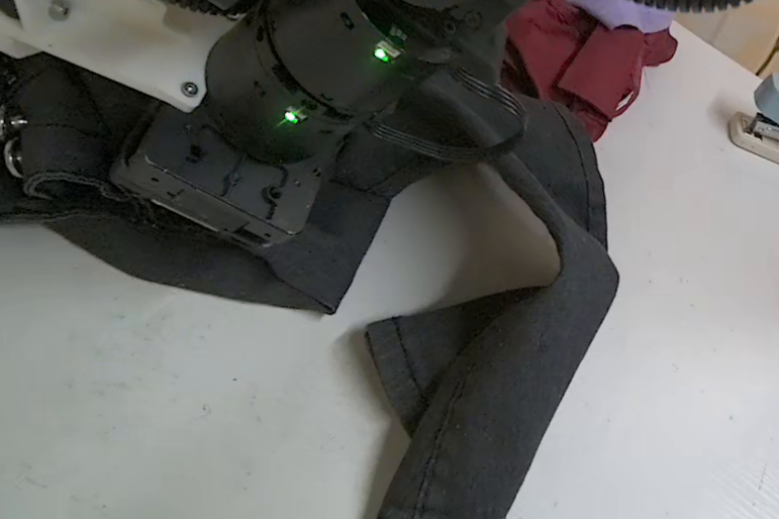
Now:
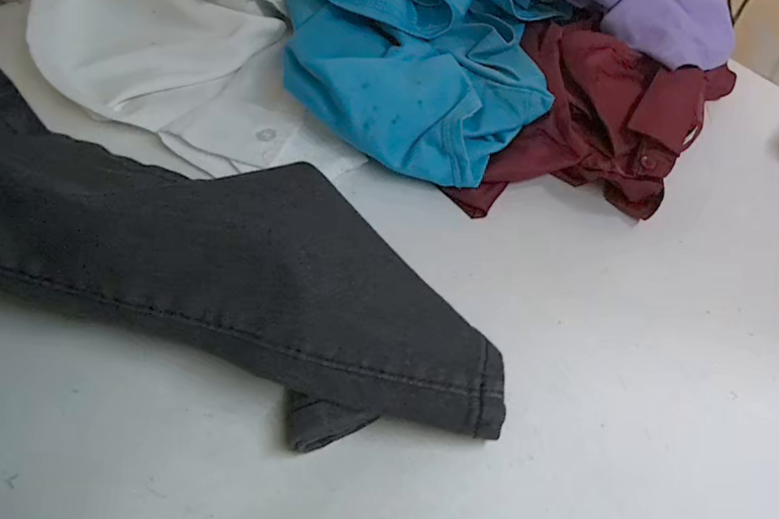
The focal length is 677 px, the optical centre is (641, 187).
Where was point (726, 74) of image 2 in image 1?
[667, 39]
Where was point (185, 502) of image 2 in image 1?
[70, 491]
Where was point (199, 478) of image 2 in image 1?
[88, 463]
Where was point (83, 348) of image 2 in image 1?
out of view
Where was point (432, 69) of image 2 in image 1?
hidden
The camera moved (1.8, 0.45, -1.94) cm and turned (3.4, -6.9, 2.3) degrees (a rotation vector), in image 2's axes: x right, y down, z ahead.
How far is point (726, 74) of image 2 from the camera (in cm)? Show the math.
Same point in image 1: (667, 39)
Lens distortion: small, but non-square pixels can throw off triangulation
Depth ≈ 70.1 cm
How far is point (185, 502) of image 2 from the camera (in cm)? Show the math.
Same point in image 1: (70, 491)
Lens distortion: small, but non-square pixels can throw off triangulation
Depth ≈ 29.8 cm
